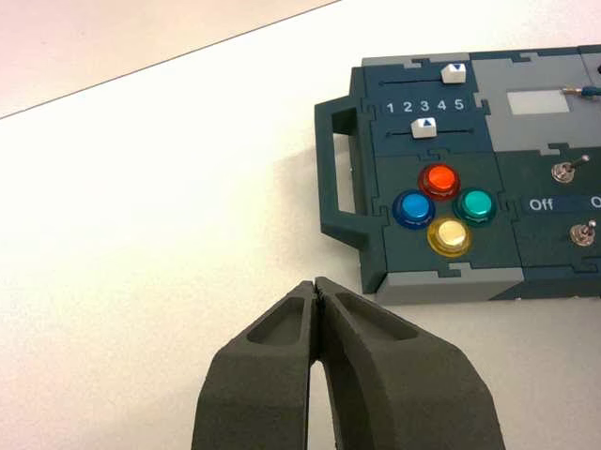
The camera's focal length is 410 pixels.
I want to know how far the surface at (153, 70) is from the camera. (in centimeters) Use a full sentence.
From the lens, the surface at (153, 70) is about 48.5 cm away.
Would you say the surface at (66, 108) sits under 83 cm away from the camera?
Yep.
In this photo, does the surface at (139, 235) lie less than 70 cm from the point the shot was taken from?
Yep.
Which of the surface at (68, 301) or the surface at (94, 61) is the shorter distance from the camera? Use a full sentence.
Of the surface at (68, 301) and the surface at (94, 61), nearest the camera position is the surface at (68, 301).
